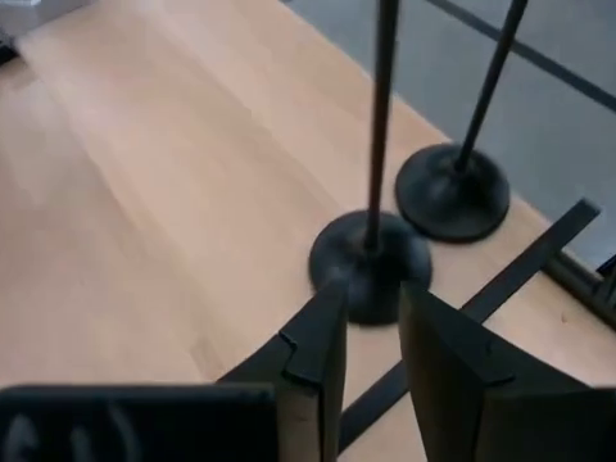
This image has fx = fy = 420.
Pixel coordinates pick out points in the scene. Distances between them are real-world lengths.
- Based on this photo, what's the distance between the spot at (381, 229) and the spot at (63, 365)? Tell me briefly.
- ~32.0 centimeters
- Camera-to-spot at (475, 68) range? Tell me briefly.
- Maybe 162.2 centimeters.
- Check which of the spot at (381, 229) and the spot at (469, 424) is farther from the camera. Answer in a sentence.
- That would be the spot at (381, 229).
